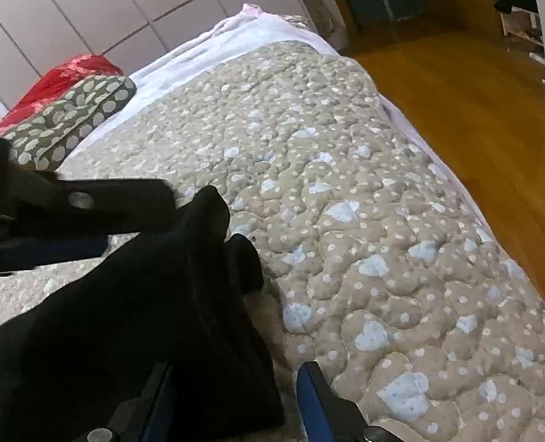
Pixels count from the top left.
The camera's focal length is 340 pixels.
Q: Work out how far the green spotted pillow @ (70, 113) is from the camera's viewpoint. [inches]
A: 29.5in.
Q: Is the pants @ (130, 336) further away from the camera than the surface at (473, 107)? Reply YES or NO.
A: NO.
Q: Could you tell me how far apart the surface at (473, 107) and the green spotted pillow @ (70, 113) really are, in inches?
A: 56.4in.
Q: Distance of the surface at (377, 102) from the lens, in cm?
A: 28.8cm.
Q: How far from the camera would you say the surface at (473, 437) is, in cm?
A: 7.6cm.
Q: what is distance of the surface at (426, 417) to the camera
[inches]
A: 3.4in.
